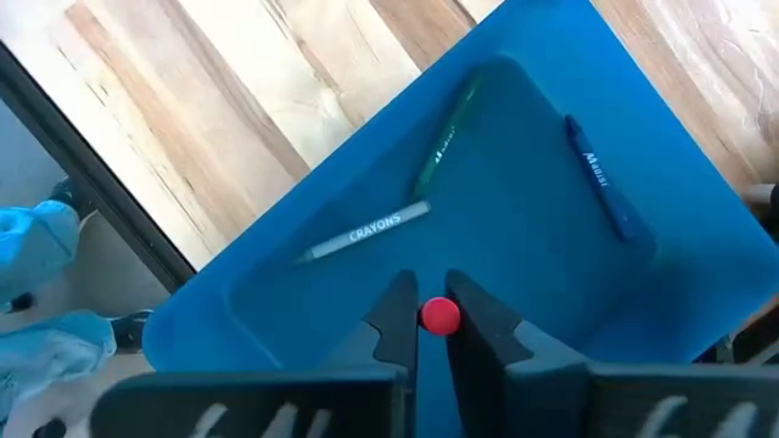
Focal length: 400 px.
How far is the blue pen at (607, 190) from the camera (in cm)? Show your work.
Physical size ≈ 9.0 cm
Endpoints: (565, 119), (635, 237)
Size in the image = √((635 - 565)² + (237 - 119)²) = 137 px
Depth = focal length · physical size / size in the image = 400 · 9.0 / 137 = 26.3 cm
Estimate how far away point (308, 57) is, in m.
0.232
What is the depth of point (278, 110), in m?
0.235
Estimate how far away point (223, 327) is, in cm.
23.6
